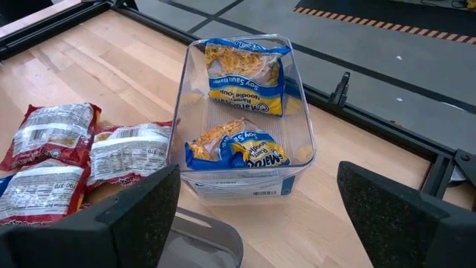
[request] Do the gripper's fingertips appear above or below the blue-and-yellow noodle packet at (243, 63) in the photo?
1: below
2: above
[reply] 1
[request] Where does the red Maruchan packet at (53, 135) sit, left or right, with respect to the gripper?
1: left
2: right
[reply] 1
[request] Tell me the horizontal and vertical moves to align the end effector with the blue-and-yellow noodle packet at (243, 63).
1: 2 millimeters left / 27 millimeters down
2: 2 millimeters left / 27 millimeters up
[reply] 2
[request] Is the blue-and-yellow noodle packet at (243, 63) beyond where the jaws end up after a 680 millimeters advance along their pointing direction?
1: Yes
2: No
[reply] 2
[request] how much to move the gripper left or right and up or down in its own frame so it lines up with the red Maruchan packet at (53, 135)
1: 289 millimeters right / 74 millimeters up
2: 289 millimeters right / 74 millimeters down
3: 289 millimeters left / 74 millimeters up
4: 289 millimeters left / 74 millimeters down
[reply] 4
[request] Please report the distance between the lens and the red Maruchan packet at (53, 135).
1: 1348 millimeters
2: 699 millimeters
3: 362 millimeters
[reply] 3
